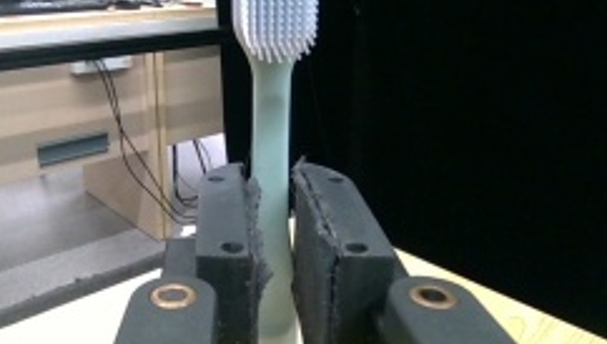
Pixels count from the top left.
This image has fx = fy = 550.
how far away is point x=221, y=249 from the camera in this shot
Measure in centimeters. 8.0
Point x=553, y=342 is how far from the camera? Measure in centimeters. 42.1
What's the camera depth reading for point x=131, y=89? Measure in centimeters. 151.0
